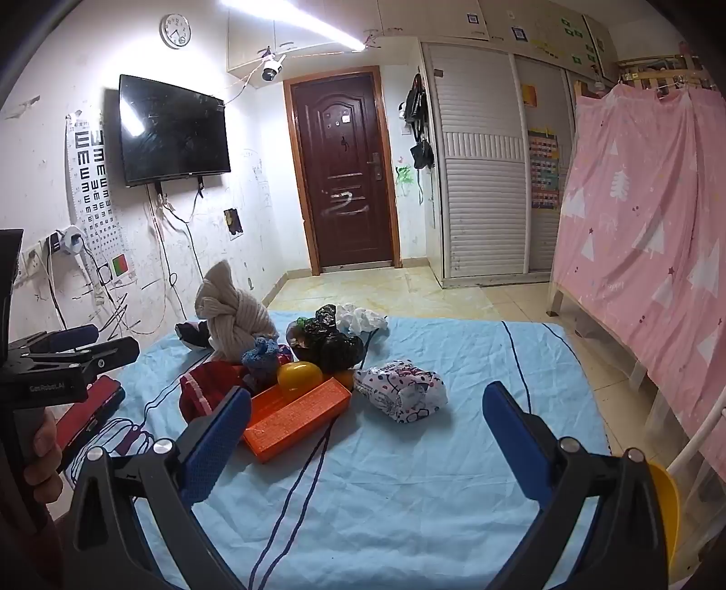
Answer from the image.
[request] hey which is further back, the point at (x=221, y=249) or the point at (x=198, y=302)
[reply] The point at (x=221, y=249).
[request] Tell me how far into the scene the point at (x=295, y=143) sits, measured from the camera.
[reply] 2.21 m.
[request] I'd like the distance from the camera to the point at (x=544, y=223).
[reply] 1.93 m.
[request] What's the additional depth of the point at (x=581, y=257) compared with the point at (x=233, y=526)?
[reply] 1.10 m.
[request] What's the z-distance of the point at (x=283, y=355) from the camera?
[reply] 0.26 m.
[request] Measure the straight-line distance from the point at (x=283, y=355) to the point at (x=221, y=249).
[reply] 1.65 m.
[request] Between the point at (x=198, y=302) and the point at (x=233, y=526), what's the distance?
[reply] 0.20 m.
